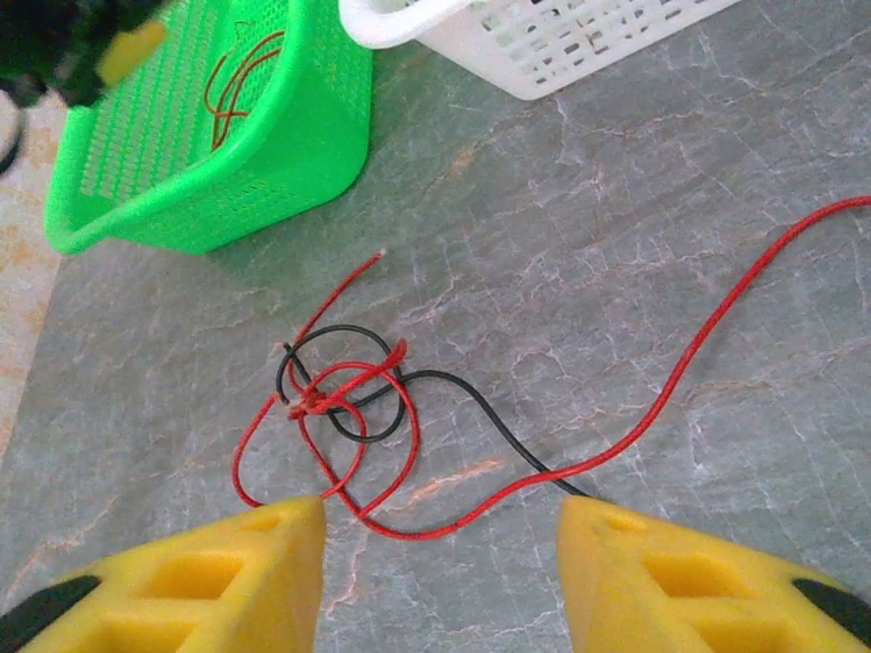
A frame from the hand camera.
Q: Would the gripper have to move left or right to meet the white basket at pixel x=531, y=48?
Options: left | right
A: right
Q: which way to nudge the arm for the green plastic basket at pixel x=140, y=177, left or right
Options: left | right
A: left
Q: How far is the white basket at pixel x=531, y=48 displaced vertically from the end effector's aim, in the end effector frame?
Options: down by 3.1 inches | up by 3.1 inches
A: up by 3.1 inches
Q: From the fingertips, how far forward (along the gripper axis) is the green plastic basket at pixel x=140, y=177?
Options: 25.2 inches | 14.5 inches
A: 14.5 inches
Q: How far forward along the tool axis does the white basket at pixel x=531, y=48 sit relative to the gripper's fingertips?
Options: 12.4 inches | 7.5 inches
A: 7.5 inches
